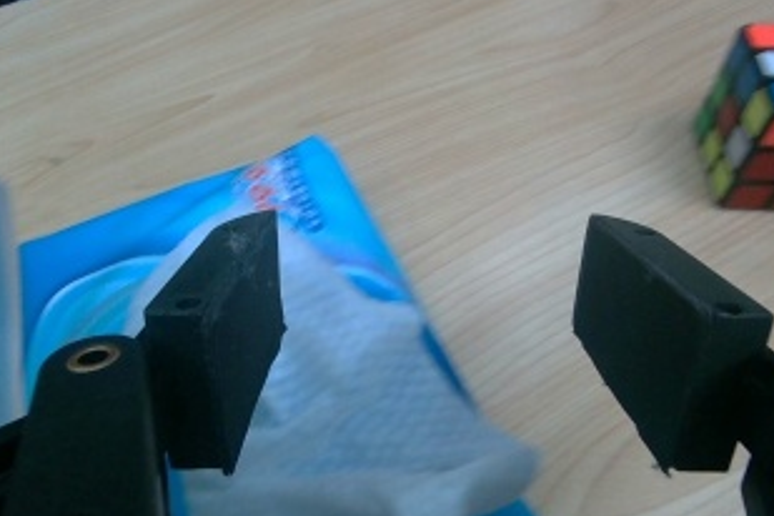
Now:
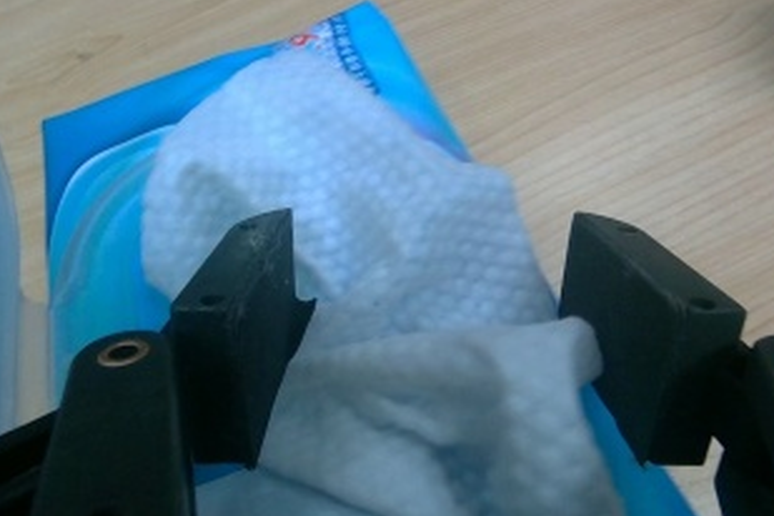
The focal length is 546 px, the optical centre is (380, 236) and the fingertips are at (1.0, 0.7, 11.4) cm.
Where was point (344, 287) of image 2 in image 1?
[291, 413]
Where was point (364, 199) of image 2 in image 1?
[306, 338]
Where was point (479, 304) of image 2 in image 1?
[406, 417]
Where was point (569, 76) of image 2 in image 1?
[501, 182]
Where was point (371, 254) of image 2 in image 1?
[316, 385]
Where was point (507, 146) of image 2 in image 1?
[443, 250]
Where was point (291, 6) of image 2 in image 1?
[252, 115]
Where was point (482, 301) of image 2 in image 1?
[408, 414]
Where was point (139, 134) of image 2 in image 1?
[112, 262]
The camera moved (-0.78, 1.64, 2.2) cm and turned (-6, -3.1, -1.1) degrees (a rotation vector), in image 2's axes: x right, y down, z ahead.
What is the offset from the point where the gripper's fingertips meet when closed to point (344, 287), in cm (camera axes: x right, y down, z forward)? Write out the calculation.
In image 1: (291, 413)
Lens distortion: small
Without the rotation = (291, 413) rotated by (6, 3.1, 1.1) degrees = (320, 349)
Parallax in y = 349 − 287 = 62 px
Pixels from centre = 349 − 236 = 113 px
Depth = (focal length × move down − pixels from centre × move ahead) / parallax = (546 × 1.64 − 113 × 2.2) / 62 = (895.44 − 248.6) / 62 = 646.84 / 62 = 10.4 cm
Right of the camera = (x − centre x) × depth / focal length = (344 − 380) × 10.4 / 546 = -0.7 cm
Down from the camera = (y − centre y) × depth / focal length = (287 − 236) × 10.4 / 546 = 1.0 cm
Offset = (right, down, depth) − fingertips = (-0.7, 1.0, 10.4) − (1.0, 0.7, 11.4) = (-1.7, 0.3, -1.0) cm
Would closing now pinch that exact spot? yes
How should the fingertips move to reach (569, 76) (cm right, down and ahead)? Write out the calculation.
In image 1: (501, 182)
Lens distortion: small
Without the rotation = (501, 182) rotated by (6, 3.1, 1.1) degrees = (536, 125)
Parallax in y = 125 − 76 = 49 px
Pixels from centre = 125 − 236 = -111 px
Depth = (focal length × move down − pixels from centre × move ahead) / parallax = (546 × 1.64 − (-111) × 2.2) / 49 = (895.44 − (-244.2)) / 49 = 1139.64 / 49 = 23.3 cm
Right of the camera = (x − centre x) × depth / focal length = (569 − 380) × 23.3 / 546 = 8.1 cm
Down from the camera = (y − centre y) × depth / focal length = (76 − 236) × 23.3 / 546 = -6.8 cm
Offset = (right, down, depth) − fingertips = (8.1, -6.8, 23.3) − (1.0, 0.7, 11.4) = (7.1, -7.5, 11.9) cm
Would closing now pinch that exact spot? no
